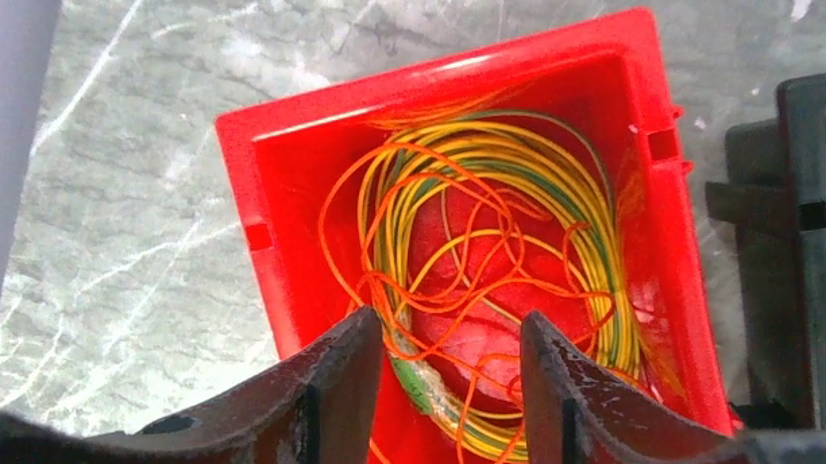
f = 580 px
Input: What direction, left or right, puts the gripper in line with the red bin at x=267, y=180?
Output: Left.
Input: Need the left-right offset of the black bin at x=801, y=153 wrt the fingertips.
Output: 8.8 cm right.
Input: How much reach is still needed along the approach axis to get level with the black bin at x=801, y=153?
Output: 3.1 cm.
